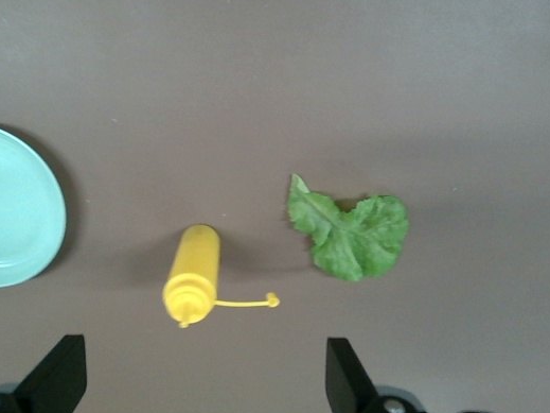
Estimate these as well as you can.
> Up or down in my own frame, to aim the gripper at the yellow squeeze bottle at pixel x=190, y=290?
Down
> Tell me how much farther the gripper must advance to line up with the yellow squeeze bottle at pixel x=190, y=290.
7.7 in
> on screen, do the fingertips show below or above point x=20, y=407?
Above
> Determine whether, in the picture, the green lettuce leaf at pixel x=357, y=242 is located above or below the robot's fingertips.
Above
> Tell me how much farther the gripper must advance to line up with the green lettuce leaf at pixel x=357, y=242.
13.2 in
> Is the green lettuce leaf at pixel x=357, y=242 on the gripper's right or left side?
Right
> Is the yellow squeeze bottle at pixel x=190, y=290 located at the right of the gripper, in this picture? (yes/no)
No
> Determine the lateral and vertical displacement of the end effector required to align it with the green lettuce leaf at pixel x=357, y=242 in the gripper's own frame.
Right by 6.4 in / down by 1.4 in
